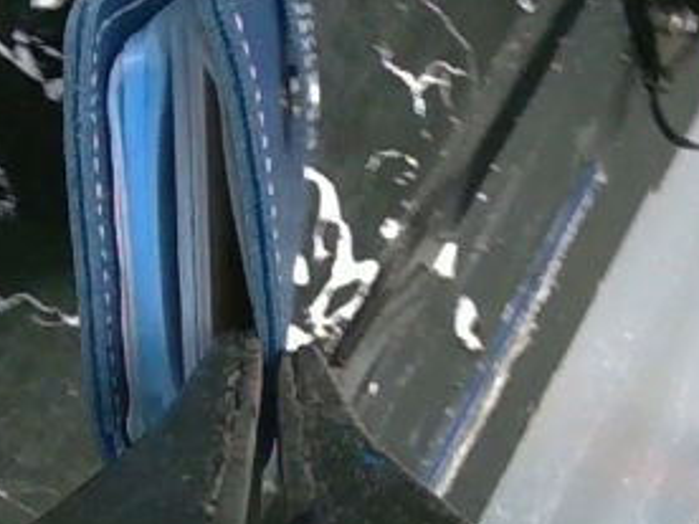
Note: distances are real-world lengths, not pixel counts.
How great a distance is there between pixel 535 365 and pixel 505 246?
64mm

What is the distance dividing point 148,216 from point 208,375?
0.94 inches

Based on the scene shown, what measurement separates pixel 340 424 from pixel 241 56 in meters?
0.051

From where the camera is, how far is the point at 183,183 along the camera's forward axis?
0.444 ft

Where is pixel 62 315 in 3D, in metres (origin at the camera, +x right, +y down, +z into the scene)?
(-0.057, 0.010, 0.215)

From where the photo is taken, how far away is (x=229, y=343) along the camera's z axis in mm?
135

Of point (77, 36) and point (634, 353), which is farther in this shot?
point (634, 353)

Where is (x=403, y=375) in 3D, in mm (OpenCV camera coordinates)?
(17, 36, 350)

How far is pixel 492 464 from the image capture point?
0.418m

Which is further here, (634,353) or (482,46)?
(634,353)

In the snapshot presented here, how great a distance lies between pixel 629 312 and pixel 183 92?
0.392 metres

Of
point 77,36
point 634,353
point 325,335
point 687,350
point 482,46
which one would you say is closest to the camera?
point 77,36

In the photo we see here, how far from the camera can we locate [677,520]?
0.687 metres

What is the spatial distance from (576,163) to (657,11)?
0.064 meters

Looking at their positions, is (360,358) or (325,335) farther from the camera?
(360,358)

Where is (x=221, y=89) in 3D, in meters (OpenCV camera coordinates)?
(-0.016, -0.021, 0.134)

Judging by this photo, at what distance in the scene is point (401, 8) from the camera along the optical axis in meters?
0.280

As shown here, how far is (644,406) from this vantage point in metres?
0.559

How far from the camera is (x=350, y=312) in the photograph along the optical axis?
30.4 centimetres

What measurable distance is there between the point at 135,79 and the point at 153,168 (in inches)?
0.43

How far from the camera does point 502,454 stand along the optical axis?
42.4 cm

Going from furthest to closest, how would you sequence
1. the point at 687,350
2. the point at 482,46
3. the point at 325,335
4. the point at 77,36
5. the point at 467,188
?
1. the point at 687,350
2. the point at 467,188
3. the point at 482,46
4. the point at 325,335
5. the point at 77,36

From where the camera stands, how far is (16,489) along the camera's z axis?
220 millimetres
